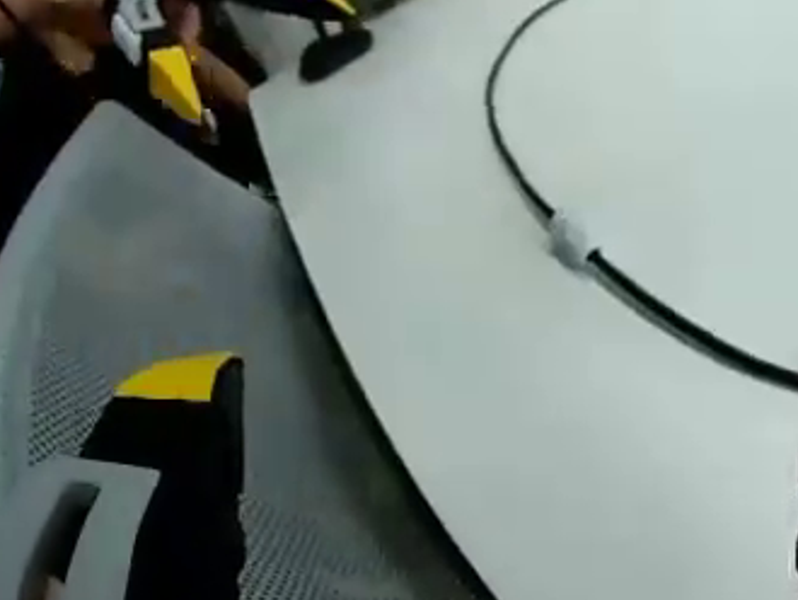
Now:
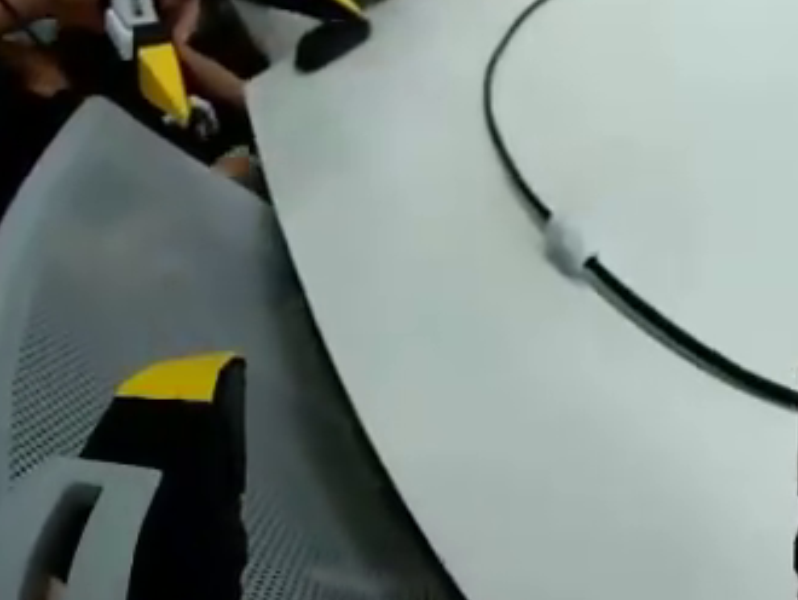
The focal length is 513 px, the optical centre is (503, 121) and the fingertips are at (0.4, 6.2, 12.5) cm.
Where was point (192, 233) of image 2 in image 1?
[203, 236]
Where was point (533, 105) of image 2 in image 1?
[535, 111]
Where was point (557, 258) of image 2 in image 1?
[561, 253]
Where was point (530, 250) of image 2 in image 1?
[535, 247]
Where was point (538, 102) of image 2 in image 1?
[540, 109]
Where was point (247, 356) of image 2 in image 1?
[245, 356]
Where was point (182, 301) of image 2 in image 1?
[196, 301]
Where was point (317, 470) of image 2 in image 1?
[332, 471]
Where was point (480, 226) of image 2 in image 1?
[484, 226]
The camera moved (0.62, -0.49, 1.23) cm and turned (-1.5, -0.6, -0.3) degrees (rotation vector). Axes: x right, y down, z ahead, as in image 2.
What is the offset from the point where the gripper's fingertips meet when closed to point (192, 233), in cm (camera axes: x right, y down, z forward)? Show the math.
In image 1: (203, 236)
Lens distortion: too large to triangulate
Depth ≈ 29.0 cm
Right of the camera ≈ -20.7 cm
Down from the camera ≈ 7.4 cm
From the fingertips = (right, down, depth) - fingertips = (-20.7, 7.4, 29.0) - (0.4, 6.2, 12.5) = (-21.1, 1.2, 16.5) cm
Between the fingers? no
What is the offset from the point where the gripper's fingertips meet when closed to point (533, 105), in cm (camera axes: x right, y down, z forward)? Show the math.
In image 1: (535, 111)
Lens distortion: small
Without the rotation = (535, 111) rotated by (1.5, 0.6, 0.3) degrees = (541, 98)
Parallax in x = 541 - 533 = 8 px, too small to triangulate
Depth ≈ 37.9 cm
Right of the camera = (x - centre x) · depth / focal length = (533 - 503) · 37.9 / 513 = 2.2 cm
Down from the camera = (y - centre y) · depth / focal length = (105 - 121) · 37.9 / 513 = -1.2 cm
From the fingertips = (right, down, depth) - fingertips = (2.2, -1.2, 37.9) - (0.4, 6.2, 12.5) = (1.8, -7.4, 25.4) cm
Between the fingers? no
